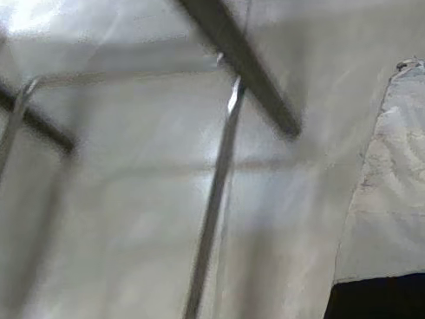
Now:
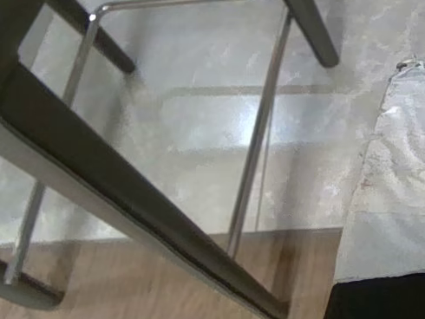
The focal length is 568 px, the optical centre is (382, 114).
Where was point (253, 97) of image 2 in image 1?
[206, 176]
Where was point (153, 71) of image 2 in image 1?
[95, 150]
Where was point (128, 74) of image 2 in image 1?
[67, 155]
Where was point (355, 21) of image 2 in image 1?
[317, 84]
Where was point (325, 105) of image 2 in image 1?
[287, 183]
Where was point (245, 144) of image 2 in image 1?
[196, 232]
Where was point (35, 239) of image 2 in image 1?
out of view
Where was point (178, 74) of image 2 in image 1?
[122, 152]
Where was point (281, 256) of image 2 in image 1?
out of view
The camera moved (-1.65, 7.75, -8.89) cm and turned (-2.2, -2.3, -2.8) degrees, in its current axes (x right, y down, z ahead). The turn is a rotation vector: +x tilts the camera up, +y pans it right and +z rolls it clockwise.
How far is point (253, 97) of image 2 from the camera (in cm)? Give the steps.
Same point in image 1: (206, 176)
Lens distortion: small
Corrected for the turn = (206, 176) rotated by (2.2, 2.3, 2.8) degrees = (229, 145)
Shift in y = 145 - 97 = 48 px
Pixels from centre = 145 - 114 = 31 px
Depth = (focal length * move down - pixels from centre * move ahead) / shift = (568 * 7.75 - 31 * (-8.89)) / 48 = (4402 - (-275.59)) / 48 = 4677.59 / 48 = 97.4 cm
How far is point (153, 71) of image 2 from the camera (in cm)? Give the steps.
Same point in image 1: (95, 150)
Lens distortion: small
Corrected for the turn = (95, 150) rotated by (2.2, 2.3, 2.8) degrees = (123, 114)
Shift in y = 114 - 71 = 43 px
Pixels from centre = 114 - 114 = 0 px
Depth = (focal length * move down - pixels from centre * move ahead) / shift = (568 * 7.75 - 0 * (-8.89)) / 43 = (4402 - 0) / 43 = 4402 / 43 = 102.4 cm
